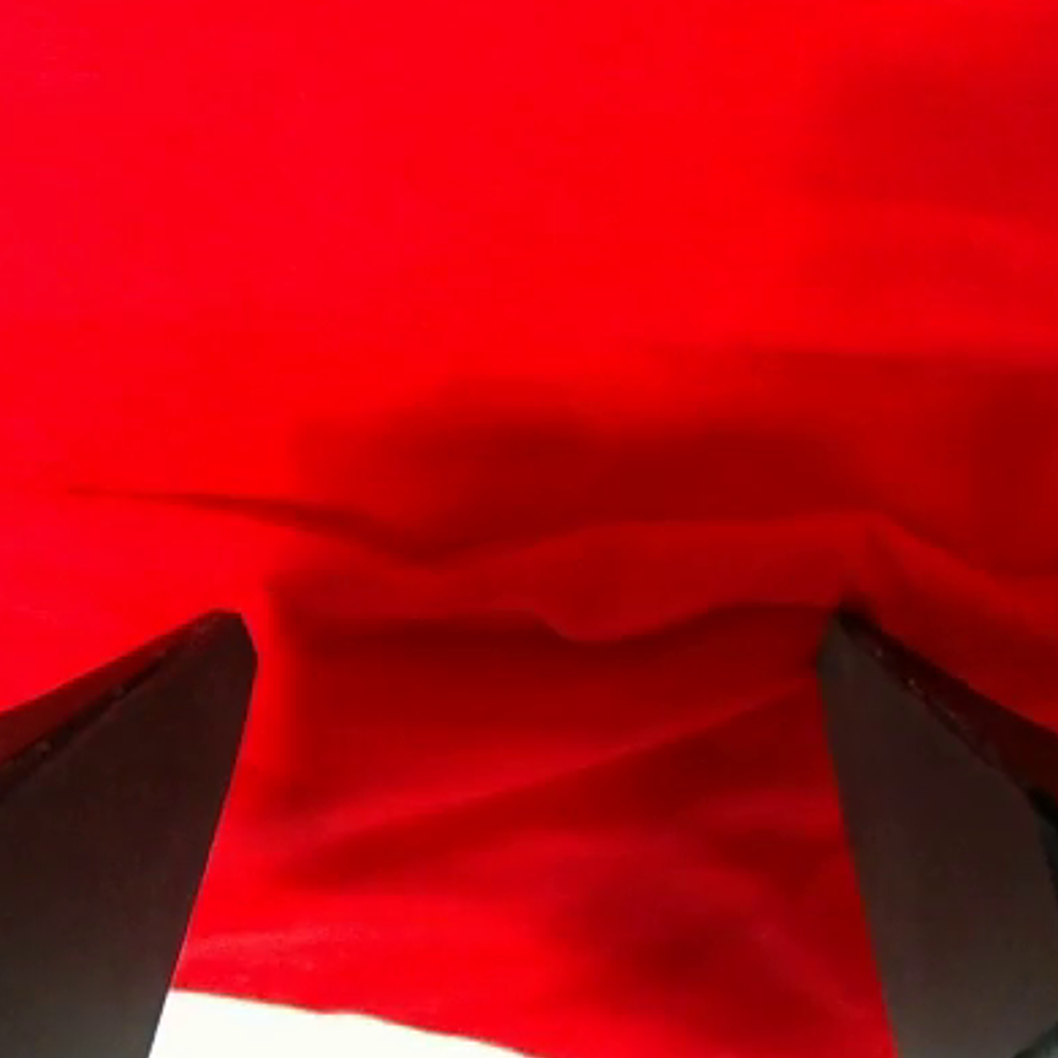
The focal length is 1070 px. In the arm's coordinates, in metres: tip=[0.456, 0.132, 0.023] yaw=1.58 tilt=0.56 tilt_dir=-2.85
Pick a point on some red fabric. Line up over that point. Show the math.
Red fabric: pixel (527, 280)
Where the gripper would land: (543, 619)
Error right in the picture ~ -0.002 m
Error up in the picture ~ 0.049 m
Picture right, in the arm's axes = (cos(yaw), sin(yaw)) = (cos(1.58), sin(1.58)) = (-0.009, 1.000)
Picture up, in the arm's axes = (-sin(yaw), cos(yaw)) = (-1.000, -0.009)
Move = error right * picture right + error up * picture up = -0.002 * (-0.009, 1.000) + 0.049 * (-1.000, -0.009) = (-0.049, -0.002) m
New position = tip + move = (0.456, 0.132) + (-0.049, -0.002) = (0.407, 0.130) m
Distance to move = sqrt((-0.049)**2 + (-0.002)**2) = 0.049 m
Lined up already (within 0.02 m)? 0.049 >= 0.02, so no
